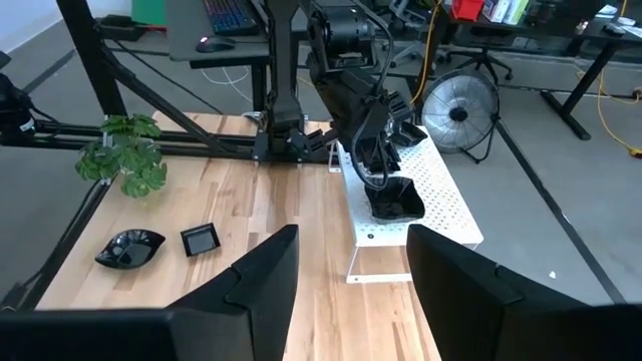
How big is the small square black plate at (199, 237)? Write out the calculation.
True size ≈ 6.0 cm
Edge pixels: (184, 244), (215, 234)
Size in the image = √((215 − 184)² + (244 − 234)²) = 33 px
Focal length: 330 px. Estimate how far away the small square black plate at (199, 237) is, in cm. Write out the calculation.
Distance = focal length × true size / size in the image = 330 × 6.0 / 33 = 60.0 cm
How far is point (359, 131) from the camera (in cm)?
41.8
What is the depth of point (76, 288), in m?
0.54
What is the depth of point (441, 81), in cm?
198.8
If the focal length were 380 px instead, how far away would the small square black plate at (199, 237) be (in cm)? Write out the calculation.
Distance = focal length × true size / size in the image = 380 × 6.0 / 33 = 69.1 cm
